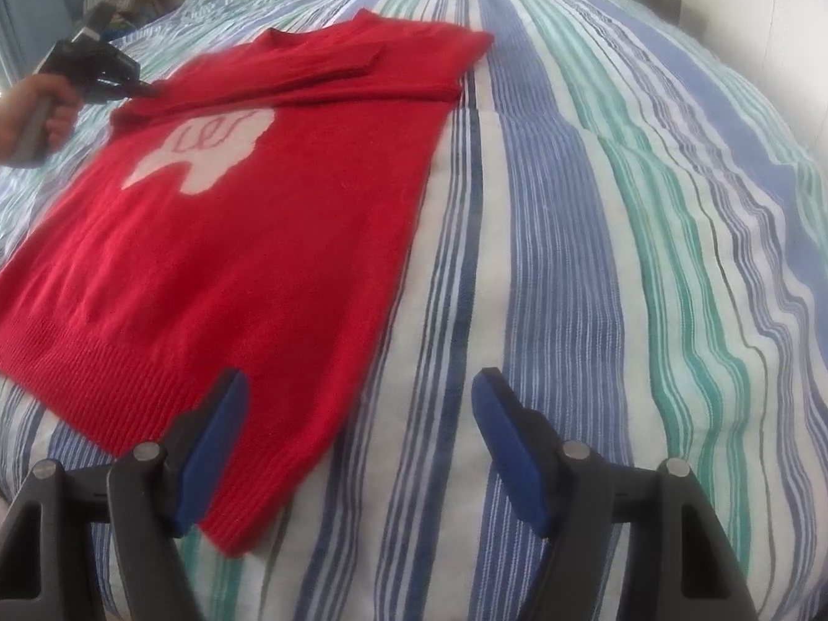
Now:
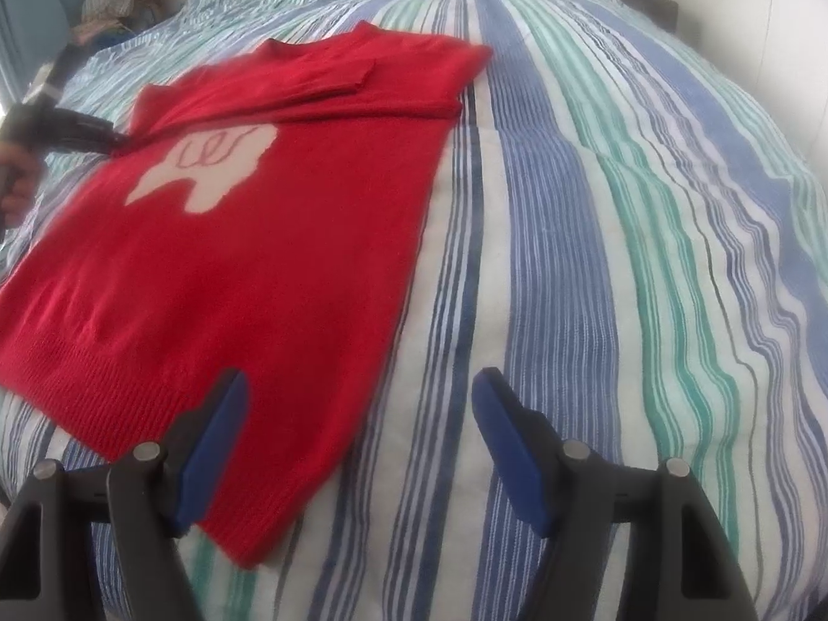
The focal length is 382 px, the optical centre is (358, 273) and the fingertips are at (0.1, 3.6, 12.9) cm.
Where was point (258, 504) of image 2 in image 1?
[245, 488]
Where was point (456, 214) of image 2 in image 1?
[455, 192]
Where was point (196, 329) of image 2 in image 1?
[188, 308]
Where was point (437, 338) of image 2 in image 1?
[434, 315]
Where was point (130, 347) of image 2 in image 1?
[121, 328]
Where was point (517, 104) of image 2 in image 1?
[517, 89]
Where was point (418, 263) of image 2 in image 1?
[416, 240]
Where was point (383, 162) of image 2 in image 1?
[380, 143]
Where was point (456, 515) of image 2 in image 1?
[453, 500]
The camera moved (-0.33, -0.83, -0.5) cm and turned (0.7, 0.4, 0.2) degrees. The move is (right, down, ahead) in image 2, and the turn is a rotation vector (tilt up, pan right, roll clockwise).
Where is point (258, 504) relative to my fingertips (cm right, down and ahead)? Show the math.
Same point in image 1: (245, 488)
Lens distortion: noticeable, but triangulation still works here
Without the rotation = (245, 488) rotated by (-0.7, -0.4, -0.2) degrees = (242, 495)
Disparity in x = 242 - 258 = -16 px
Pixels from centre = 242 - 358 = -116 px
Depth = (focal length × move right - pixels from centre × move ahead) / disparity = (382 × (-0.33) - (-116) × (-0.5)) / (-16) = (-126.06 - 58) / (-16) = -184.06 / (-16) = 11.5 cm
Right of the camera ≈ -3.6 cm
Down from the camera ≈ 8.3 cm
Offset = (right, down, depth) - fingertips = (-3.6, 8.3, 11.5) - (0.1, 3.6, 12.9) = (-3.7, 4.7, -1.4) cm
Is that point where the fingertips would close? no
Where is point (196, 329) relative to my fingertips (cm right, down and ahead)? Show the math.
Same point in image 1: (188, 308)
Lens distortion: too large to triangulate
Depth ≈ 16.7 cm
Right of the camera ≈ -7.6 cm
Down from the camera ≈ 2.7 cm
Offset = (right, down, depth) - fingertips = (-7.6, 2.7, 16.7) - (0.1, 3.6, 12.9) = (-7.7, -0.9, 3.8) cm
Is that point where the fingertips would close? no
